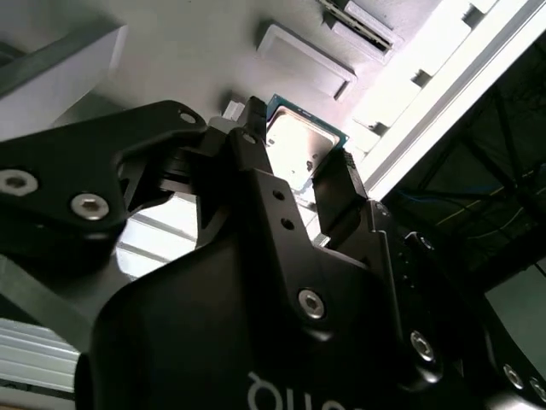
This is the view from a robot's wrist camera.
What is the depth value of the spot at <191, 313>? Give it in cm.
That's 6.2 centimeters.
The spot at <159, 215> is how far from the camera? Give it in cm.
About 27.9 centimeters.
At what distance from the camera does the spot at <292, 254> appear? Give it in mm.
That's 76 millimeters.
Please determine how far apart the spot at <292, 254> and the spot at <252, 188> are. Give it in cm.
Roughly 2.2 centimeters in a straight line.
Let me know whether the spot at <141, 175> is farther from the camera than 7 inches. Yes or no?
no
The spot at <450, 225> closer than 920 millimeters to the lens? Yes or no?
no
